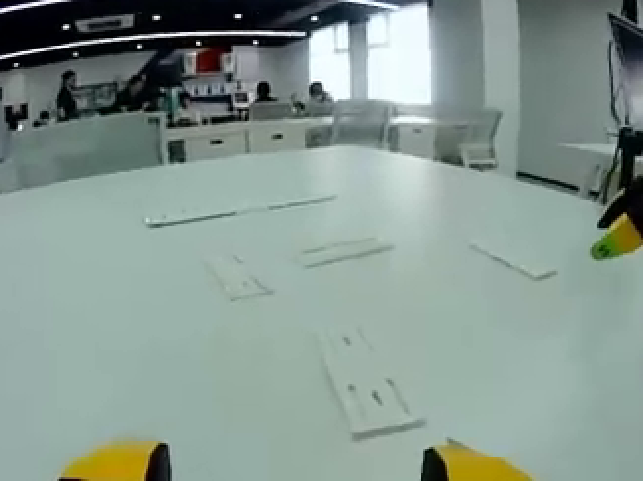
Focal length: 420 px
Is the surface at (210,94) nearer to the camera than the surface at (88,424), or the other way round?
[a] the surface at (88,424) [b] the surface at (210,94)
a
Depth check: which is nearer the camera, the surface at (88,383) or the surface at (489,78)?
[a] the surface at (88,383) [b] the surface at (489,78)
a
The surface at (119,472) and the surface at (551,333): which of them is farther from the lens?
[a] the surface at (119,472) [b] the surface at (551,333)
b
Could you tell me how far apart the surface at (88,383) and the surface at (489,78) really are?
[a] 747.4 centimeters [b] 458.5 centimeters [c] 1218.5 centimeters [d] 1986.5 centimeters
b
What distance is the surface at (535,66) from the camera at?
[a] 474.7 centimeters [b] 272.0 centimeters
a
